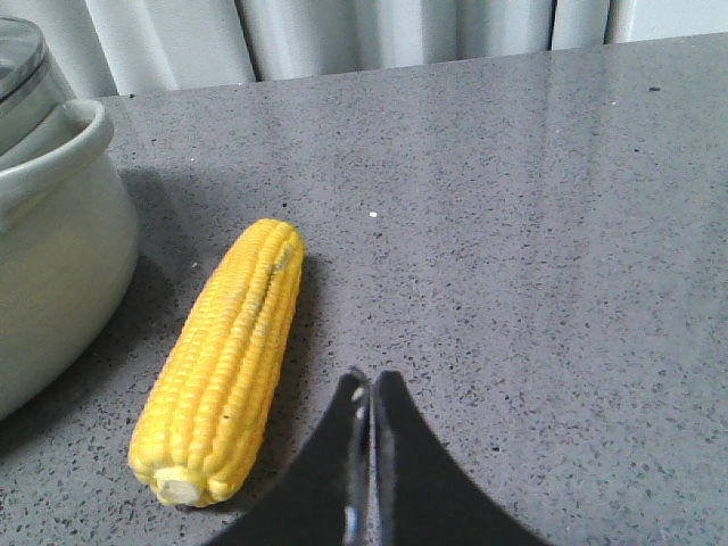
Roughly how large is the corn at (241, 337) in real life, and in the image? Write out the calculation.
True span ≈ 15.0 cm
Edge pixels: (167, 504), (291, 227)
Span in pixels = √((291 - 167)² + (504 - 227)²) = 303 px
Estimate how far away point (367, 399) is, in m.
0.099
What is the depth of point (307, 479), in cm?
7.6
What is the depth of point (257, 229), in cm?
30.2
